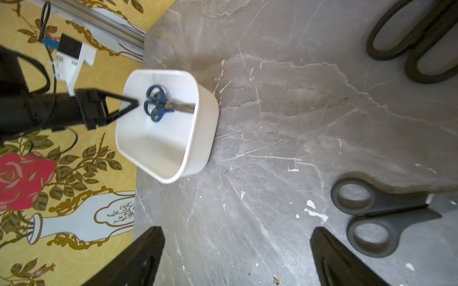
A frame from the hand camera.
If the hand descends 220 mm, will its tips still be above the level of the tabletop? No
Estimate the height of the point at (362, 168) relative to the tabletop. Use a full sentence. The point at (362, 168) is 0 mm above the tabletop.
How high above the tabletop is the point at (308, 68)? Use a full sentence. Measured up from the tabletop, the point at (308, 68) is at 0 mm.
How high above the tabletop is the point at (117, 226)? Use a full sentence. The point at (117, 226) is 18 mm above the tabletop.
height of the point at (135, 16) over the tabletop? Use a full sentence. The point at (135, 16) is 45 mm above the tabletop.
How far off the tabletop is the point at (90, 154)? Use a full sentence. Relative to the tabletop, the height of the point at (90, 154) is 101 mm.
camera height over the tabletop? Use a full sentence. The camera is 200 mm above the tabletop.
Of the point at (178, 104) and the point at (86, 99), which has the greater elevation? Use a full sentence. The one that's higher is the point at (86, 99).
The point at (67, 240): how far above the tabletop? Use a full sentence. Measured up from the tabletop, the point at (67, 240) is at 129 mm.
